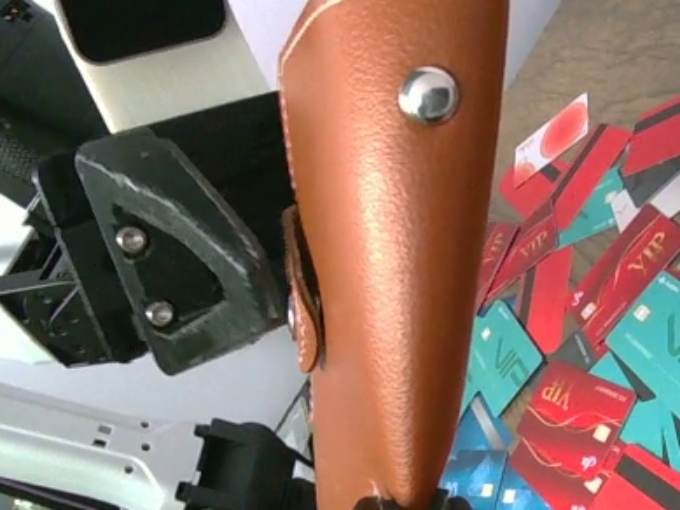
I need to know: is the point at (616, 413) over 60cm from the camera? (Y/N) N
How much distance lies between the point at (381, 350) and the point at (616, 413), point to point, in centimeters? 31.9
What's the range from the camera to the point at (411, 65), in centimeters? 7.9
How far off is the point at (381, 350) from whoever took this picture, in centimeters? 8.6
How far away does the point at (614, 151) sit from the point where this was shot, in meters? 0.483
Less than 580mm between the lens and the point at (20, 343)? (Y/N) Y
